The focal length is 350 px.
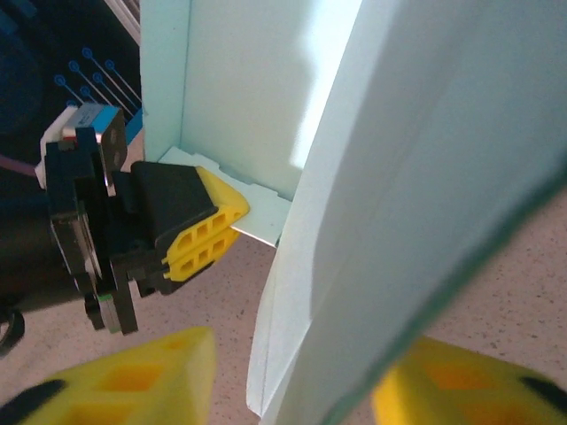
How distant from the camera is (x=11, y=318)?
5.90 inches

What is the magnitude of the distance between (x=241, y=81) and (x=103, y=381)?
0.582 feet

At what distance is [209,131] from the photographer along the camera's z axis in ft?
0.752

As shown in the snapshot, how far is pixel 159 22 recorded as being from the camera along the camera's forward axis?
180mm

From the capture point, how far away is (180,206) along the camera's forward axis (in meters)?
0.177

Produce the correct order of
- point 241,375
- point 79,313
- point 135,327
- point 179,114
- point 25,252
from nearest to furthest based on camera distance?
point 25,252 < point 135,327 < point 179,114 < point 241,375 < point 79,313

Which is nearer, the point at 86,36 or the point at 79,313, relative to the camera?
the point at 79,313

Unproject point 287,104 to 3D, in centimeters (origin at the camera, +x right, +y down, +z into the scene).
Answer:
(0.2, -6.5, 20.1)

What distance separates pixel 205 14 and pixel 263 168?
9.4cm

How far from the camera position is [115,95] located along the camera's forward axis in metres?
0.683

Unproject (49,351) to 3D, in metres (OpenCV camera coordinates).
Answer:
(-0.293, 0.168, 0.426)

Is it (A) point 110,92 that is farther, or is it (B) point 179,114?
(A) point 110,92

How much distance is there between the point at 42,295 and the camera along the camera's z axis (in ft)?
0.510

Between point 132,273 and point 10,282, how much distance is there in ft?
0.158

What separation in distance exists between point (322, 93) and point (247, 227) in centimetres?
8.7

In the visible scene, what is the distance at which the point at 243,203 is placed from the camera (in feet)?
0.682

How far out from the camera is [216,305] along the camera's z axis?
14.63 inches

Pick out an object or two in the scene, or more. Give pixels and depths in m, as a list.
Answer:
- box (240,97): 0.210 m
